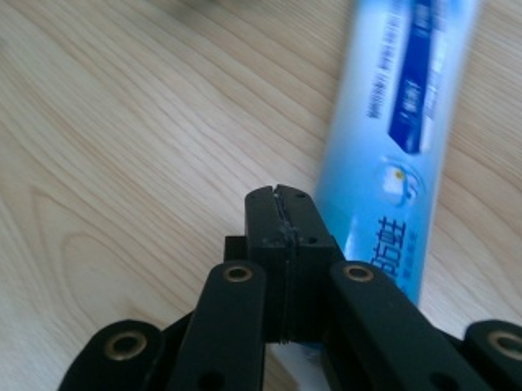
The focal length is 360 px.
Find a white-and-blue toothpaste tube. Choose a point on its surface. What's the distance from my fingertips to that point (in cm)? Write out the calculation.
Where the fingertips would meet: pixel (272, 215), depth ~ 11.2 cm
White-and-blue toothpaste tube: pixel (376, 197), depth ~ 11.2 cm
Ahead = object depth - fingertip depth = 11.2 - 11.2 = 0.0 cm
Right of the fingertips ~ 3.3 cm
Down from the fingertips ~ -0.6 cm
Straight-line distance = sqrt(ahead**2 + right**2 + down**2) = sqrt(0.0**2 + 3.3**2 + (-0.6)**2) = 3.4 cm
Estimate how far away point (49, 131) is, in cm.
17.0
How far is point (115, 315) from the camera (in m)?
0.131
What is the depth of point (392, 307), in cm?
6.1
